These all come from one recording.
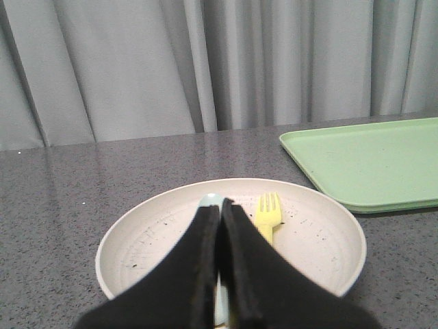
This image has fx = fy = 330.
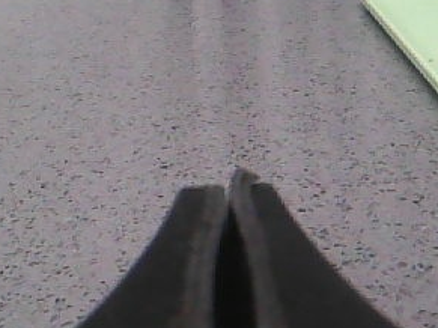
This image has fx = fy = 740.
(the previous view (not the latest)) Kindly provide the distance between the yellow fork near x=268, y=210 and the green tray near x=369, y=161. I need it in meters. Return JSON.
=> {"estimate_m": 0.192}
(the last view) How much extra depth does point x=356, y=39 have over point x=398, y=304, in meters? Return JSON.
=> {"estimate_m": 0.213}
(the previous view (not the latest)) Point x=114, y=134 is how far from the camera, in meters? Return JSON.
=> {"estimate_m": 0.646}
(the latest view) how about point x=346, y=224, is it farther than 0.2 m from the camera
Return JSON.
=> {"estimate": true}
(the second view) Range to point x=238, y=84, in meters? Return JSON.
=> {"estimate_m": 0.409}
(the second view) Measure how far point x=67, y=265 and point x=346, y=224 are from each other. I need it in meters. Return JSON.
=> {"estimate_m": 0.104}
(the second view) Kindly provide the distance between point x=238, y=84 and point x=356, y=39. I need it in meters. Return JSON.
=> {"estimate_m": 0.094}
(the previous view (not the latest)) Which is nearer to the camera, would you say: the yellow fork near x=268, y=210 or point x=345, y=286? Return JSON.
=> {"estimate": "point x=345, y=286"}
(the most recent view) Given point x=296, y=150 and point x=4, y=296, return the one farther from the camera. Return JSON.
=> {"estimate": "point x=296, y=150"}
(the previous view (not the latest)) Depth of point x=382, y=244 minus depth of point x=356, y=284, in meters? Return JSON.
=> {"estimate_m": 0.038}
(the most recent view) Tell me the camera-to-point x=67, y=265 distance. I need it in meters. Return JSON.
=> {"estimate_m": 0.277}
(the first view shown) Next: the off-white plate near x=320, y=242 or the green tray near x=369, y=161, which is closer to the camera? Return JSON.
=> {"estimate": "off-white plate"}
